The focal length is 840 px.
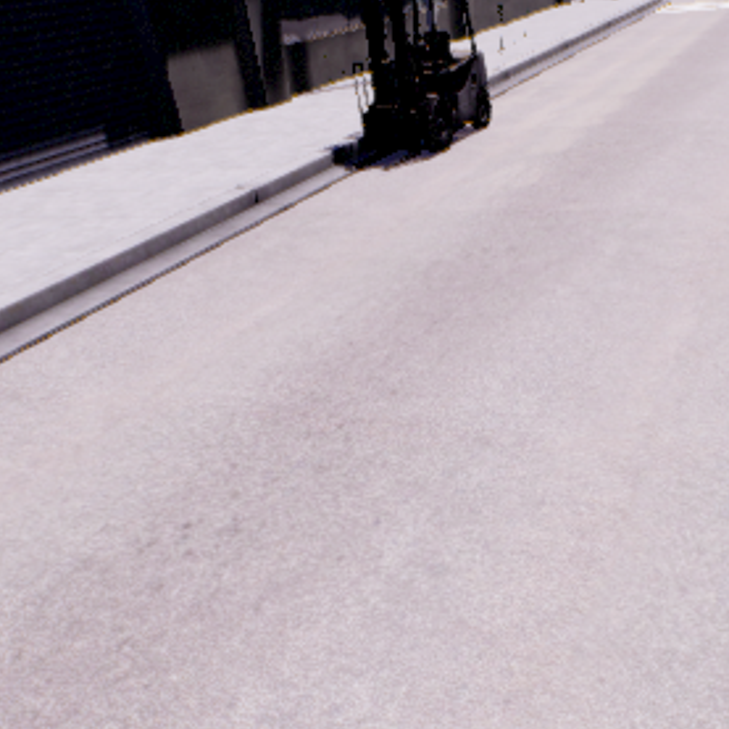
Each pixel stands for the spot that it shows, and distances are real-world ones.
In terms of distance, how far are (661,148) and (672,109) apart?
305cm

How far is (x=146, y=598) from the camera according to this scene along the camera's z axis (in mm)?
4374

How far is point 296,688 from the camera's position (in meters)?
3.57

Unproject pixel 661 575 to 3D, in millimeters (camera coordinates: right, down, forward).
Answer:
(1432, 1006, 3781)

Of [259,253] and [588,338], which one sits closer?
[588,338]

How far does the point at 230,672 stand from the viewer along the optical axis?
12.3 ft

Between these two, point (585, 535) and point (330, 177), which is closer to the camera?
point (585, 535)

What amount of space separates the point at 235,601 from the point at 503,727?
162cm

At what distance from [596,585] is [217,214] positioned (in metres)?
8.19

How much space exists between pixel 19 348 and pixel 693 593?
6381 millimetres

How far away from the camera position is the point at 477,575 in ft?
13.3

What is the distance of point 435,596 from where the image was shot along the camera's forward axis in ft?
13.0

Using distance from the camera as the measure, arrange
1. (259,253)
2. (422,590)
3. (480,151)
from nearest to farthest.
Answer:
(422,590)
(259,253)
(480,151)

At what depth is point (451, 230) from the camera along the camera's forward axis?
31.8 ft

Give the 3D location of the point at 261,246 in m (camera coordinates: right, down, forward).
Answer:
(-1.07, -1.26, 10.16)

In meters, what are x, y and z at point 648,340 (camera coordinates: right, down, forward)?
(2.17, -0.17, 6.23)

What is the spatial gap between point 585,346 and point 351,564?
2912 mm

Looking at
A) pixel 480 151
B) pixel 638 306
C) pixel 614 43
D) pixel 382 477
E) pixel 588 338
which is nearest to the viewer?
pixel 382 477

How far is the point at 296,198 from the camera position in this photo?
1177cm

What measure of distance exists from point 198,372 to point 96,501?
6.02 feet

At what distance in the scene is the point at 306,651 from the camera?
12.4 ft

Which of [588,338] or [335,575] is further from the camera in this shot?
[588,338]

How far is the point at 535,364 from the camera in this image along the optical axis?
6.17 metres
